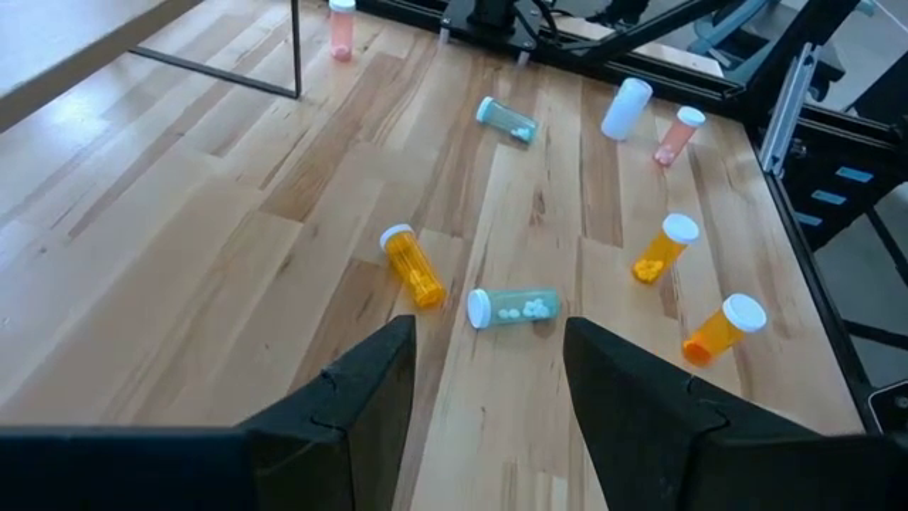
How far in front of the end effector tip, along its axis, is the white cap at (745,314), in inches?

Approximately 7.1 inches.

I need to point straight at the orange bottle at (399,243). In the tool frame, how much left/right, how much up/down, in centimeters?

Left by 5.4 centimeters; down by 5.0 centimeters.

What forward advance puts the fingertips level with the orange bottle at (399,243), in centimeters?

Approximately 22.9 centimeters.

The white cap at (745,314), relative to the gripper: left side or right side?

Right.

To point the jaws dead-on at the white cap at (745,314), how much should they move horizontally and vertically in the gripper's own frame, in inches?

Right by 7.2 inches; down by 3.3 inches.

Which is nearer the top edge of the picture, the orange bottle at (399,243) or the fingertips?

The orange bottle at (399,243).

